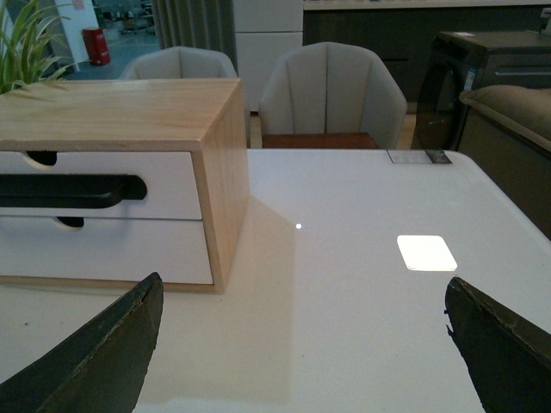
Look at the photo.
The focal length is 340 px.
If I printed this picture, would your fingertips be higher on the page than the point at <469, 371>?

Yes.

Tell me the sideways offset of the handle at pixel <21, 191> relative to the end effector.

I'd say 26.3 cm to the left.

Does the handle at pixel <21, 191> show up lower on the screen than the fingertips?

No.

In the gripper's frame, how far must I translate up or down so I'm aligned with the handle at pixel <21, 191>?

The gripper should go 8.4 cm down.

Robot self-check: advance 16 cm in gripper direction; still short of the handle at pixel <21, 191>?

yes

